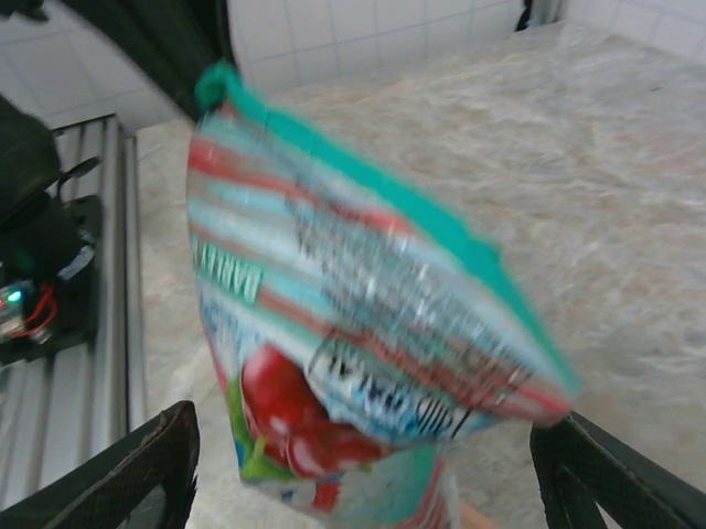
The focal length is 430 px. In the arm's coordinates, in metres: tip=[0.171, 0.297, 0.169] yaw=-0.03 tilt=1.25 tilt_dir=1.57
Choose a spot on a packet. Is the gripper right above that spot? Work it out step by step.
Packet: pixel (373, 336)
Spot straight below the gripper: (366, 422)
Gap right in the image ≈ 0.004 m
Gap up in the image ≈ -0.003 m
Image right, in the arm's axes = (cos(yaw), sin(yaw)) = (cos(-0.03), sin(-0.03)) = (1.000, -0.030)
Image up, in the arm's axes = (-sin(yaw), cos(yaw)) = (0.030, 1.000)
Move = gap right × image right + gap up × image up = 0.004 × (1.000, -0.030) + (-0.003) × (0.030, 1.000) = (0.004, -0.003) m
New position = tip + move = (0.171, 0.297) + (0.004, -0.003) = (0.175, 0.294) m
Length of the move = √(0.004² + (-0.003)²) = 0.005 m
Lined up (within 0.02 m)? 0.005 < 0.02, so yes
